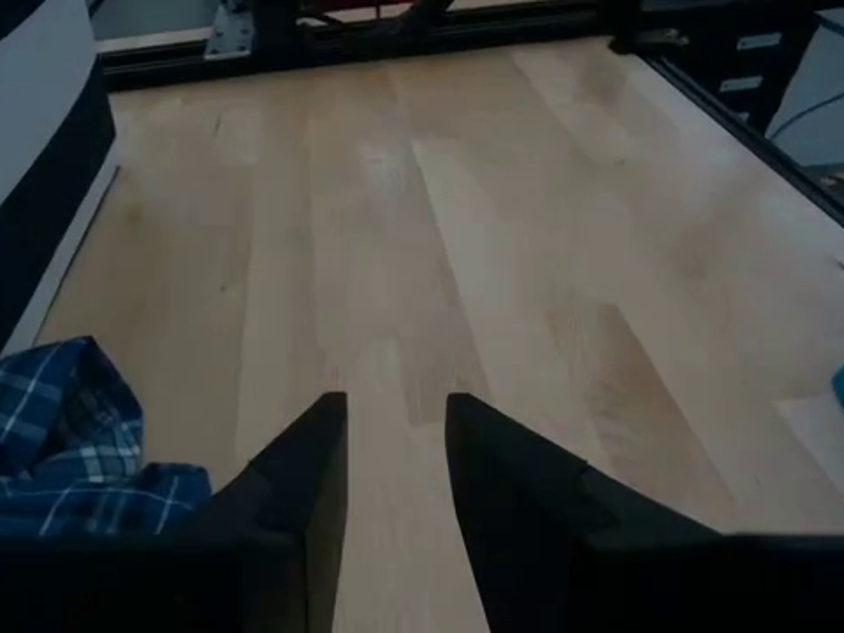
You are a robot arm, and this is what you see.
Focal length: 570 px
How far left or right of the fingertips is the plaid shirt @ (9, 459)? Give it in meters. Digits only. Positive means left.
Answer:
+0.138
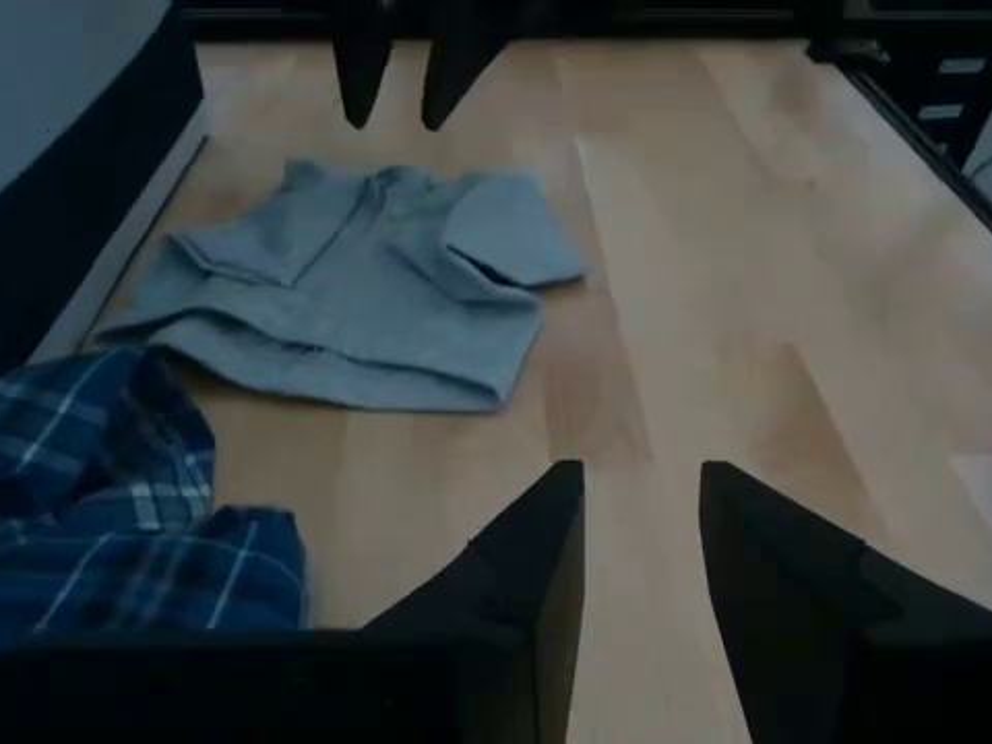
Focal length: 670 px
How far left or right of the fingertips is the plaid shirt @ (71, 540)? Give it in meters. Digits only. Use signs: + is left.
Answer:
+0.149
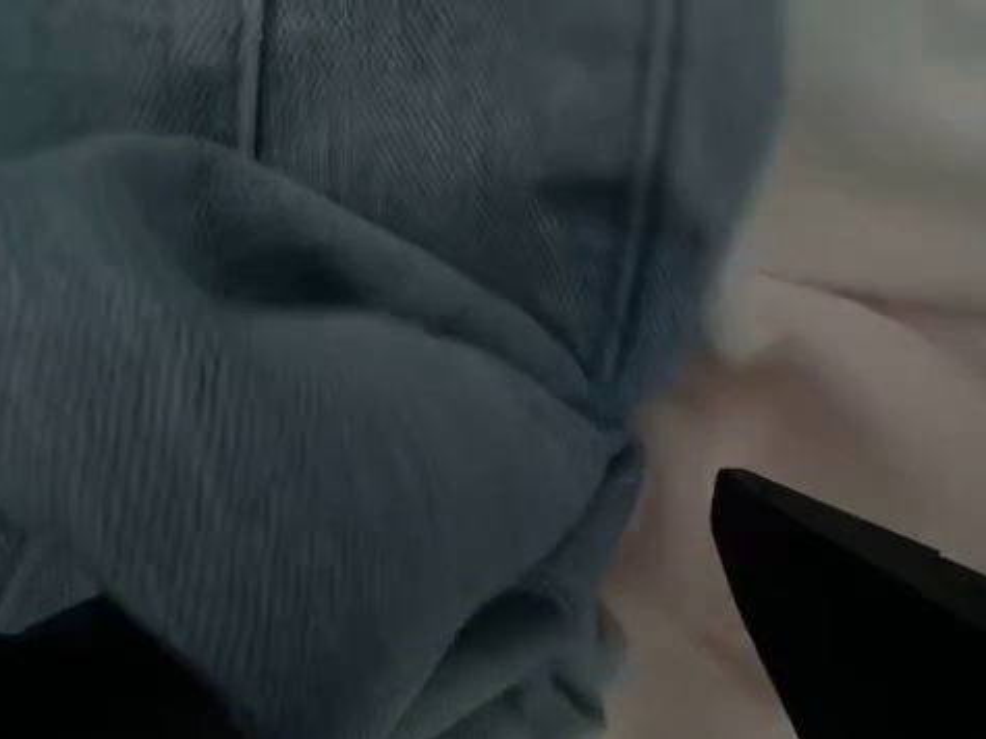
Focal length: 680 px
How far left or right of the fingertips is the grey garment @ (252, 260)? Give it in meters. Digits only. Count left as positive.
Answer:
+0.043
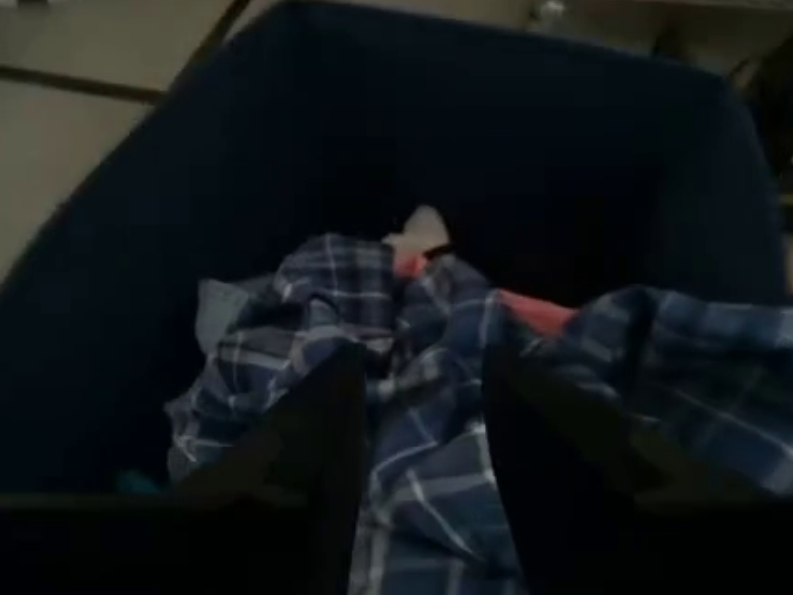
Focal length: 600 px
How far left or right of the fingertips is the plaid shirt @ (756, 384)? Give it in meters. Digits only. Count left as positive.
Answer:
-0.125
